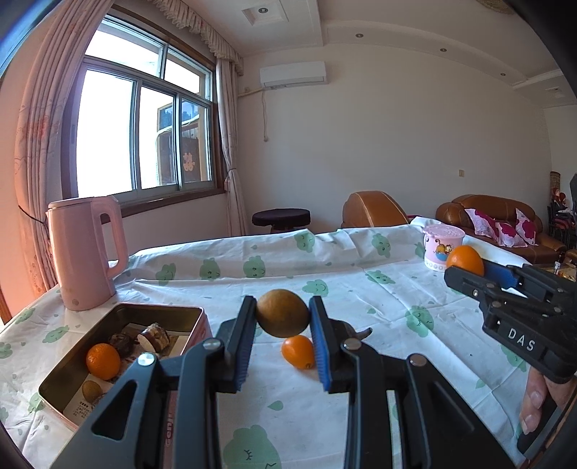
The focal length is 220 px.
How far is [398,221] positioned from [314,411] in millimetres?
1314

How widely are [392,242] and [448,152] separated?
2.622 meters

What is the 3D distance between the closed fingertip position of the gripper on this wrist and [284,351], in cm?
10.6

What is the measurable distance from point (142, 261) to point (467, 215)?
268.4 cm

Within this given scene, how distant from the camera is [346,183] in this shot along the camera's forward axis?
7.827ft

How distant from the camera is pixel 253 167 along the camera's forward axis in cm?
252.5

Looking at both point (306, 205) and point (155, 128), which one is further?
point (306, 205)

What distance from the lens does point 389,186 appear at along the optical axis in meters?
2.291

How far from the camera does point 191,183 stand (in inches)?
74.24

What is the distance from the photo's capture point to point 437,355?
18.1 centimetres

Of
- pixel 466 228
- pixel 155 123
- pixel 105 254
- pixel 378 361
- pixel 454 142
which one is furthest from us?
pixel 454 142

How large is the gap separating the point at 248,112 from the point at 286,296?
281.4 centimetres

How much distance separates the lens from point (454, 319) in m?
0.233

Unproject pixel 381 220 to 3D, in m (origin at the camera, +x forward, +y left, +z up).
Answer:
(1.261, -0.616, 0.165)

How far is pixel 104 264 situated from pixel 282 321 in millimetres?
430

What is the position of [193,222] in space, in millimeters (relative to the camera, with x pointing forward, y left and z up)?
(1813, 775, 217)

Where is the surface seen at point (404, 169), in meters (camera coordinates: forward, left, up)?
(2.185, -1.437, 0.908)

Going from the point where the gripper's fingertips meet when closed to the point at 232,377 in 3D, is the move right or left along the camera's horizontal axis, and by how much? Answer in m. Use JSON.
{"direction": "left", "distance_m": 0.017}

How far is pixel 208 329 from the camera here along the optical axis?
0.794 ft

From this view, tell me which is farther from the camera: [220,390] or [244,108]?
[244,108]

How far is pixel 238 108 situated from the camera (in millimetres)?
2331

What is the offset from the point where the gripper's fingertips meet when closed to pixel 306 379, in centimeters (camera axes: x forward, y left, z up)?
(5.8, -2.4, -9.6)

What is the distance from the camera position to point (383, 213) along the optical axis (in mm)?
1299

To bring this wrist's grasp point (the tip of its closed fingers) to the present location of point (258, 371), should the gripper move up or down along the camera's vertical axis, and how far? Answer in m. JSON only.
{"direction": "down", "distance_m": 0.095}

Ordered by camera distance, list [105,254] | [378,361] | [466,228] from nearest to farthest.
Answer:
1. [378,361]
2. [105,254]
3. [466,228]

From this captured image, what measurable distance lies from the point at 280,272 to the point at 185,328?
0.221m
